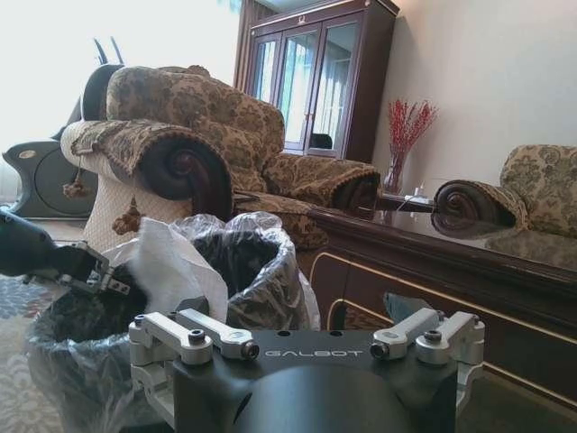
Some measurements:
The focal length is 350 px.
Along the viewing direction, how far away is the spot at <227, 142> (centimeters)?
166.8 cm.
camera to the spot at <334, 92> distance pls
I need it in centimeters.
302.3 cm.
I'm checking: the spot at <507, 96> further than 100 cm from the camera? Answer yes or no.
Yes.
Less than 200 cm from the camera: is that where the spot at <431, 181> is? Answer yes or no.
No.
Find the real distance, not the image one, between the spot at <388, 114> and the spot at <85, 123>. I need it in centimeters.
240.4 cm.
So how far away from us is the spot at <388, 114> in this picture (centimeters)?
304.9 cm.
